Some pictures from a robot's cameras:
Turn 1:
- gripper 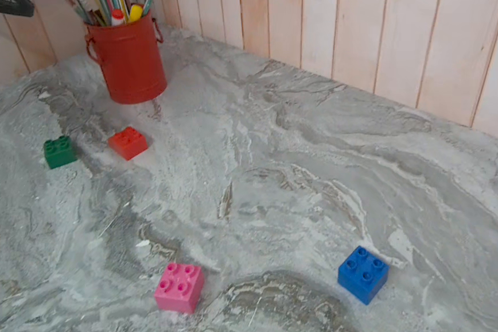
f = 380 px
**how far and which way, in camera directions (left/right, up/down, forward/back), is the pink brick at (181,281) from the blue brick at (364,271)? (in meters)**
left 0.160, down 0.011, forward 0.008

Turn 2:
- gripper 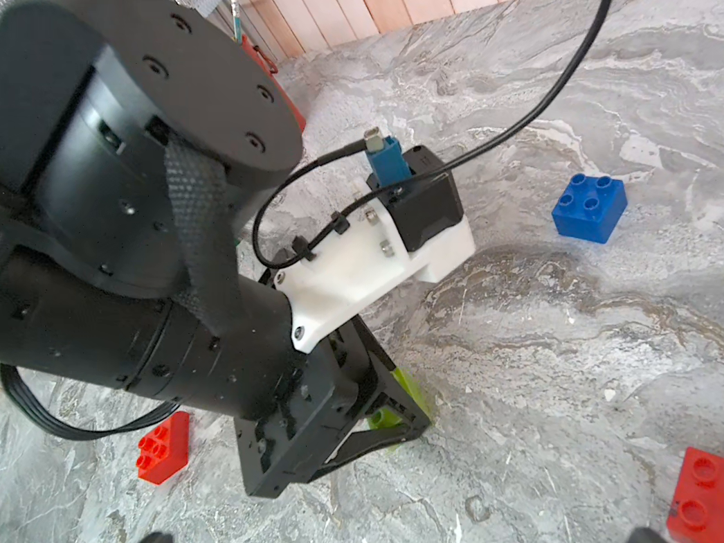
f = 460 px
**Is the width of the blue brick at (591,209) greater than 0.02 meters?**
yes

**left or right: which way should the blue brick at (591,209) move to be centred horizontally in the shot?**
left

